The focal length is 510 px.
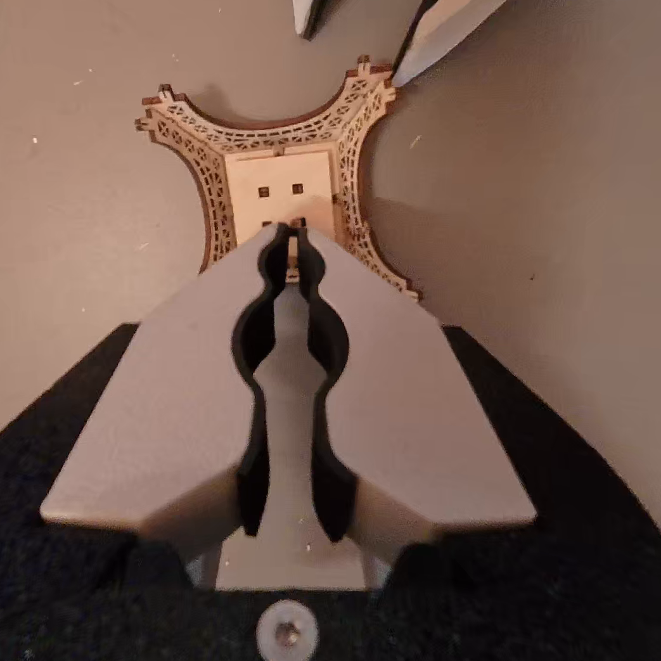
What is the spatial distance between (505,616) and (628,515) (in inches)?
0.99

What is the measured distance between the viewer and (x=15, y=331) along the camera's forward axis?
176 mm

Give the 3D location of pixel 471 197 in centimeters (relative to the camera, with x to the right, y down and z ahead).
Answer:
(4.7, -4.7, 17.5)

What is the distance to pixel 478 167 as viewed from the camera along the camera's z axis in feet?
0.566

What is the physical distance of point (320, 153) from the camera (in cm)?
15.6

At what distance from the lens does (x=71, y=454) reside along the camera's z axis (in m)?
0.071

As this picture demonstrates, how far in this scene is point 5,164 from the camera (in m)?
0.158

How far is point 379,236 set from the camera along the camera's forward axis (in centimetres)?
17.7

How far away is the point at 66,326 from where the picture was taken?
17.7 cm

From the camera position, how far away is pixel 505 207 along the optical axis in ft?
0.581

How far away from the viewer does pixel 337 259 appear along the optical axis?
11.6 centimetres

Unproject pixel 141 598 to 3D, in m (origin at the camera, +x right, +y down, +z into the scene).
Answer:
(-0.020, 0.027, 0.054)

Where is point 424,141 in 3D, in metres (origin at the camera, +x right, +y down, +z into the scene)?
(0.030, -0.064, 0.168)

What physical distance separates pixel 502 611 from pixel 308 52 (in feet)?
0.515
